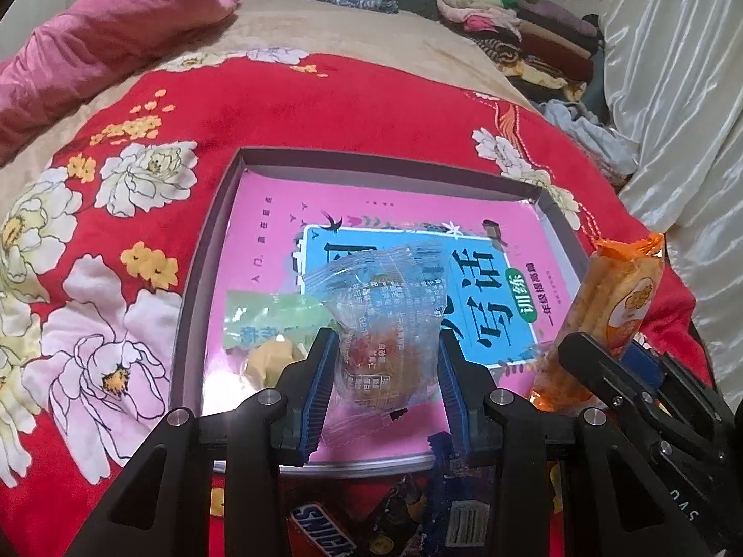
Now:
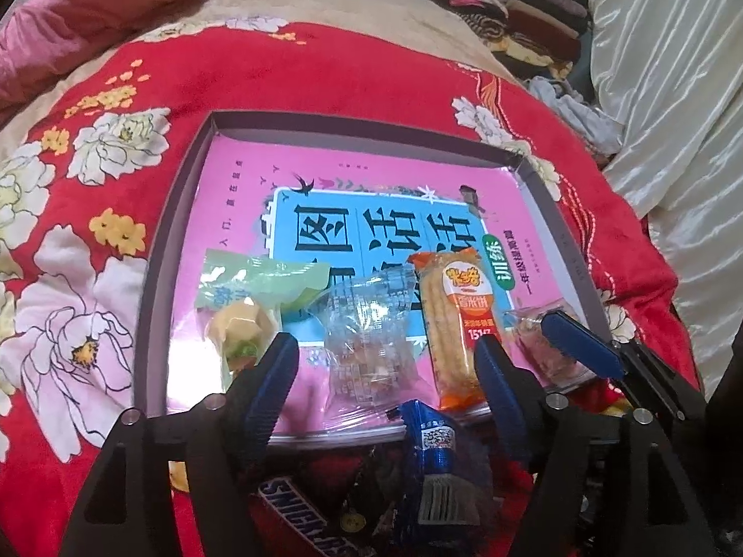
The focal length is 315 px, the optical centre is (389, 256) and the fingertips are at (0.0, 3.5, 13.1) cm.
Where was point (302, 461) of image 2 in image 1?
[335, 489]
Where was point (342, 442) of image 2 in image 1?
[373, 471]
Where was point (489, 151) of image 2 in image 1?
[510, 184]
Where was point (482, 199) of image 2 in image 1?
[505, 233]
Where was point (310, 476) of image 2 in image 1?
[342, 503]
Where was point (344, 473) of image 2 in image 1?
[375, 500]
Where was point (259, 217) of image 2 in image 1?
[290, 255]
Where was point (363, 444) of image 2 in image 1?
[393, 473]
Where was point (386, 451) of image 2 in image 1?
[415, 479]
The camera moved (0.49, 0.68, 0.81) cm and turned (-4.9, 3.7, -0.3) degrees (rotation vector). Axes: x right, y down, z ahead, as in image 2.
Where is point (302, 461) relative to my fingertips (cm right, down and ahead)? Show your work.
In image 1: (335, 489)
Lens distortion: too large to triangulate
Estimated depth ≈ 11.6 cm
Right of the camera ≈ -3.9 cm
Down from the camera ≈ 9.2 cm
From the fingertips = (right, down, depth) − fingertips = (-3.9, 9.2, 11.6) − (0.0, 3.5, 13.1) = (-3.9, 5.7, -1.5) cm
Between the fingers? no
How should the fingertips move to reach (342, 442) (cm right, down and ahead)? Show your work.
In image 1: (373, 471)
Lens distortion: too large to triangulate
Estimated depth ≈ 11.4 cm
Right of the camera ≈ -2.0 cm
Down from the camera ≈ 7.8 cm
From the fingertips = (right, down, depth) − fingertips = (-2.0, 7.8, 11.4) − (0.0, 3.5, 13.1) = (-2.0, 4.3, -1.7) cm
Between the fingers? no
